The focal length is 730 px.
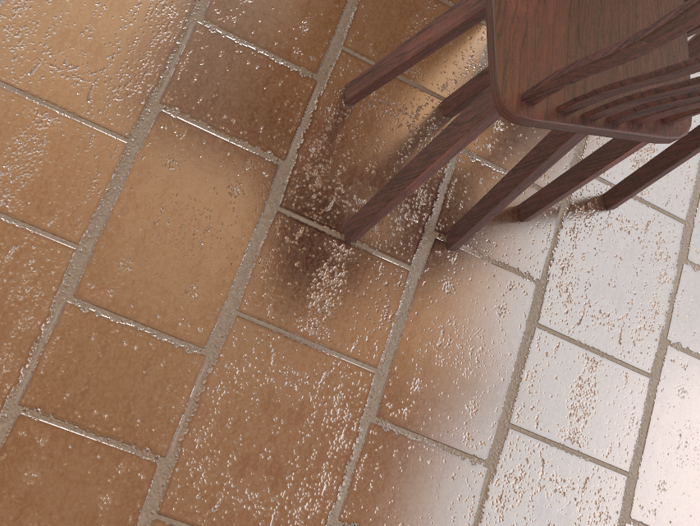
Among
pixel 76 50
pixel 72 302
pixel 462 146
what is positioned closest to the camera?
pixel 462 146

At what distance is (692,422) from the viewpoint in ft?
7.28

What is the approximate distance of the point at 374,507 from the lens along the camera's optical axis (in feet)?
6.08

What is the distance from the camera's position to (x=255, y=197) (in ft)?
6.26

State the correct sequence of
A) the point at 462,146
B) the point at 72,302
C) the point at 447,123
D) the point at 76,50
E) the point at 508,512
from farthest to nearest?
the point at 447,123
the point at 508,512
the point at 76,50
the point at 72,302
the point at 462,146

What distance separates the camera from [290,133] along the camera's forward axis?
1.98 metres

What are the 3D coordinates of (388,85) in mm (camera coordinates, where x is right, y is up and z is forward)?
(110, 509, 2102)

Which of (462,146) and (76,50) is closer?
(462,146)

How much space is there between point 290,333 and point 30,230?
0.68 metres

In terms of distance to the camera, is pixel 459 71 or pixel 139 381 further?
pixel 459 71

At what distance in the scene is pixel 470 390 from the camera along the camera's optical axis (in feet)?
6.57

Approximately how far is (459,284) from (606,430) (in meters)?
0.60

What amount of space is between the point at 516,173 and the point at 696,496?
1.21m

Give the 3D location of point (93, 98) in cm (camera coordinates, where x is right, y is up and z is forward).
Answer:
(-65, 41, 182)

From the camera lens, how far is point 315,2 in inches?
81.8

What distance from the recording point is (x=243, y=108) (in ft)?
6.39

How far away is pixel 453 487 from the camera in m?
1.93

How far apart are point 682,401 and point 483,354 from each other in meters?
0.68

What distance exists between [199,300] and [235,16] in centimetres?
79

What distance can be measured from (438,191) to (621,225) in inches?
24.4

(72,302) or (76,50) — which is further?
(76,50)

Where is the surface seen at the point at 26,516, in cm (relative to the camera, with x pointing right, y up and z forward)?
(-72, -57, 159)

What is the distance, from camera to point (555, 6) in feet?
4.09
